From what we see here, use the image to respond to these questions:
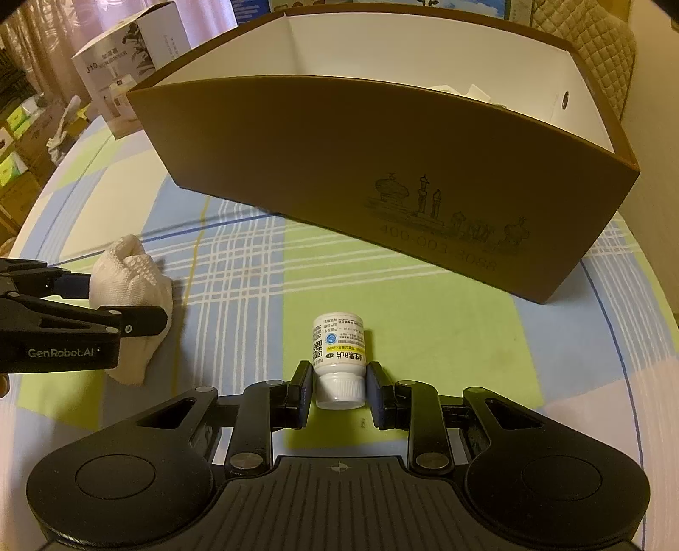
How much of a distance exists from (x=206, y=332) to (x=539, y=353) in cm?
21.1

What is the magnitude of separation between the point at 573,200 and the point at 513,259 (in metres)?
0.06

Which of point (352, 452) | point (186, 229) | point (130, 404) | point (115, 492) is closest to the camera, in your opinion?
point (115, 492)

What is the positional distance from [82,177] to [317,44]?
0.40 metres

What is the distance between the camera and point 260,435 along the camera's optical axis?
0.223 ft

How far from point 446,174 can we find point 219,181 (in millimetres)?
183

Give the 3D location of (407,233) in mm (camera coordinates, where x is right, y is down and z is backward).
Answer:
(41, -37, -188)

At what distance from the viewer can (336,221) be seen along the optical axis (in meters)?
0.21

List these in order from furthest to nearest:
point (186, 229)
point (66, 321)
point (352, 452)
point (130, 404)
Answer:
point (186, 229) → point (130, 404) → point (352, 452) → point (66, 321)

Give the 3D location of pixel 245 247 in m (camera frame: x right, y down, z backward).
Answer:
(-0.070, -0.035, -0.229)

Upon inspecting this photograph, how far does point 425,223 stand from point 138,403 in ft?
0.71

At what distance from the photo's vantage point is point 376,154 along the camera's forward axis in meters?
0.14

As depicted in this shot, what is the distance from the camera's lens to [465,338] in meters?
0.17

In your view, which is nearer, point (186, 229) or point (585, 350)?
point (585, 350)

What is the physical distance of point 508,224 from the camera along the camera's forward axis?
0.460 ft

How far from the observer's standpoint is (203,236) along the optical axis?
24.1cm

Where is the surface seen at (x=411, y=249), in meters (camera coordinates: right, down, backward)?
(0.046, -0.029, -0.200)

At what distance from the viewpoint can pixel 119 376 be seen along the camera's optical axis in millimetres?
169

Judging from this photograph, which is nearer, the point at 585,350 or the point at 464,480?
the point at 464,480

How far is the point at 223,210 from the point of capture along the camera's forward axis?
0.25 m

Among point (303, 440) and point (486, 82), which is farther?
point (486, 82)

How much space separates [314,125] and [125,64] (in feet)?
1.26

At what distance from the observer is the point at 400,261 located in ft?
0.68
